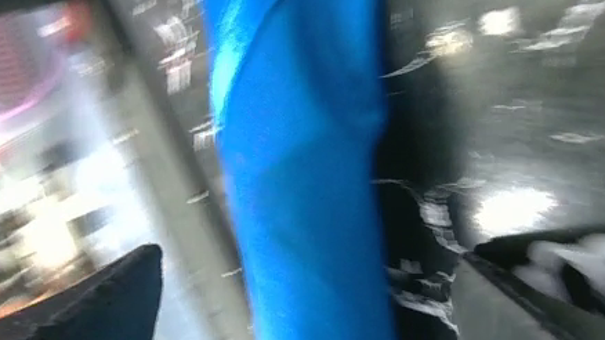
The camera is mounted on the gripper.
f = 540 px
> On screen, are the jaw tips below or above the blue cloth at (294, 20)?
Below.
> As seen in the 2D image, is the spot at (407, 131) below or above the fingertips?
Above.
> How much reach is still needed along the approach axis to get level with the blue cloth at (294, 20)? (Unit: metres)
0.044 m forward.
